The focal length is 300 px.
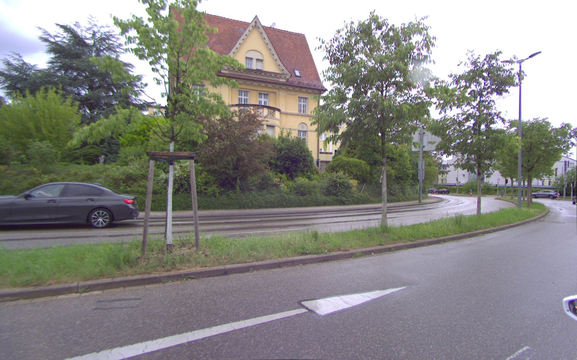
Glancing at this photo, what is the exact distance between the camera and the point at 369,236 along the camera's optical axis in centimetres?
756

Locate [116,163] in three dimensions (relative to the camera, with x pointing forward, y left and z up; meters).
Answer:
(17.29, 10.17, 1.05)

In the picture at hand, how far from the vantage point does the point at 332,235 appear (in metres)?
7.54

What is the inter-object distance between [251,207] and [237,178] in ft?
6.64

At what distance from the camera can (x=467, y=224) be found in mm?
10135

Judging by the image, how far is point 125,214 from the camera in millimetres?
9818

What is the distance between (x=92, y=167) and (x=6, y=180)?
4208 mm

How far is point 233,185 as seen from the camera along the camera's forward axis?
18208mm

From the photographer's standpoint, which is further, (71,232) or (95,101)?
(95,101)

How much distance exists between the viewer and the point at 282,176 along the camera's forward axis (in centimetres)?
2145

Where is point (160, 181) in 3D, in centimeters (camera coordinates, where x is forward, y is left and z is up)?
(1489, 658, 5)

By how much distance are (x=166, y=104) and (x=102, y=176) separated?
10473 mm

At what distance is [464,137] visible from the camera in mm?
11365

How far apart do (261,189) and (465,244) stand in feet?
43.8

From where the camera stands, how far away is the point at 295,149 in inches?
879

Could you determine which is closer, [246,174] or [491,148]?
[491,148]

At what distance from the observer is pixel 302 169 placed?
23.6m

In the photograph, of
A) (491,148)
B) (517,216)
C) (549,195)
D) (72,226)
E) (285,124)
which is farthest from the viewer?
(549,195)

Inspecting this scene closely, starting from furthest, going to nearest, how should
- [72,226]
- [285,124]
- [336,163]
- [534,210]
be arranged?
1. [285,124]
2. [336,163]
3. [534,210]
4. [72,226]

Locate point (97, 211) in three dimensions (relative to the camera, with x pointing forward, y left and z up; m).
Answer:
(9.36, 6.12, -0.88)

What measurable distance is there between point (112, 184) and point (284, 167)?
11.8m

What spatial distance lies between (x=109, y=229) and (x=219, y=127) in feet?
29.8

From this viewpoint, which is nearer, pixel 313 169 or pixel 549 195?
pixel 313 169
